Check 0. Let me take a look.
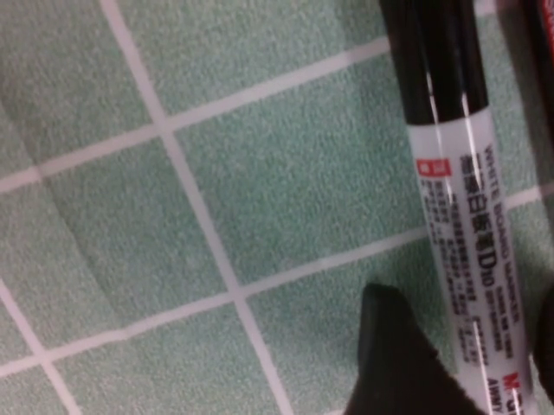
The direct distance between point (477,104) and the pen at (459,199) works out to 16 millimeters.
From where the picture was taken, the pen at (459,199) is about 88 millimeters away.
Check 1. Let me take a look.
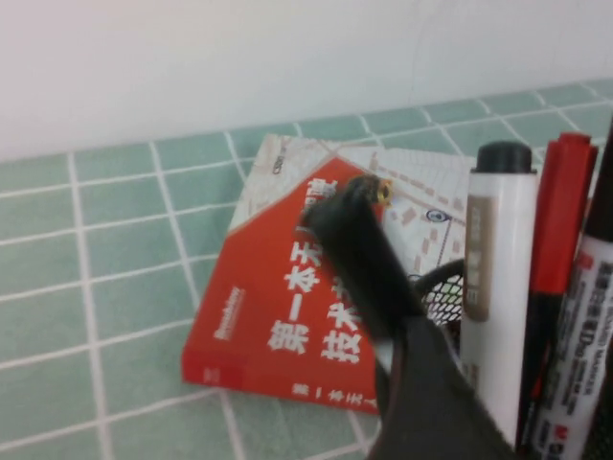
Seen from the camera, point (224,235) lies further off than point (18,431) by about 95 millimeters.
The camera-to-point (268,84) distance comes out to 406 millimeters.
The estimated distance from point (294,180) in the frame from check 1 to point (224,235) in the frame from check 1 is 56 millimeters.
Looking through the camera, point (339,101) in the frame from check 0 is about 98 millimeters away.
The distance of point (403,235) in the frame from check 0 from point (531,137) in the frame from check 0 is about 29 millimeters.
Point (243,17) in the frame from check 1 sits 368 millimeters from the camera.
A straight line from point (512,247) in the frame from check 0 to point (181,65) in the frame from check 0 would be 67 millimeters long.
